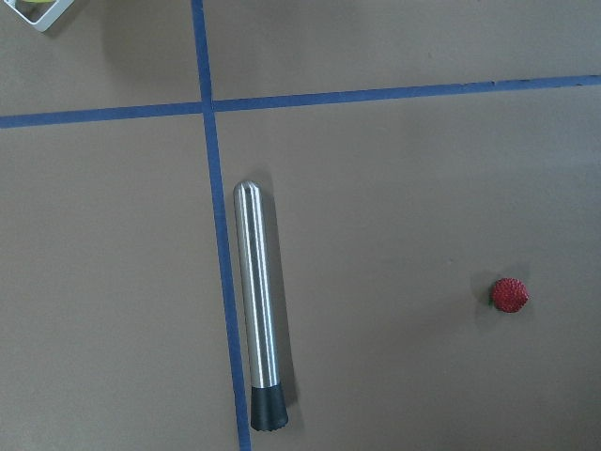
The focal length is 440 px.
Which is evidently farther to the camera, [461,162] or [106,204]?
[461,162]

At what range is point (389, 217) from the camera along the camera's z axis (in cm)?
40.0

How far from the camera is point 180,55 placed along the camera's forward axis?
0.377 meters

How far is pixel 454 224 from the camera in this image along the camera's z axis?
40.8 cm

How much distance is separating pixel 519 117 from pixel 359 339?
10.19 inches

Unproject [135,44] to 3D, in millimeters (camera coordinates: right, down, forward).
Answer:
(-141, -157, 372)

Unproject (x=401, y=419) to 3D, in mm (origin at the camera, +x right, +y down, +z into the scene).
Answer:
(93, 176, 402)

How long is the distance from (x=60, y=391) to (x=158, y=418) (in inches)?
3.31

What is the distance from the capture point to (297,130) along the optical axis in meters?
0.390

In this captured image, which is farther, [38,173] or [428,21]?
[428,21]

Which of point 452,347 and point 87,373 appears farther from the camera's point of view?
point 452,347

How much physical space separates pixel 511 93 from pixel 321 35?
188mm

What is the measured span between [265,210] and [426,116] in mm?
173

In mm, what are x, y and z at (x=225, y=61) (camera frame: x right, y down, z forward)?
(-66, -146, 382)

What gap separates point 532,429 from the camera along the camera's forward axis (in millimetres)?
418

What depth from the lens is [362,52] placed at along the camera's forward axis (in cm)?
39.7

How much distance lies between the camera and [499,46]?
0.412 m

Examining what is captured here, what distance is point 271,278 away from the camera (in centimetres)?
38.7

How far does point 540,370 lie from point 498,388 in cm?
4.6

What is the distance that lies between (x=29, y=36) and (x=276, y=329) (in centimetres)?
32.4

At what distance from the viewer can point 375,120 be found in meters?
0.398
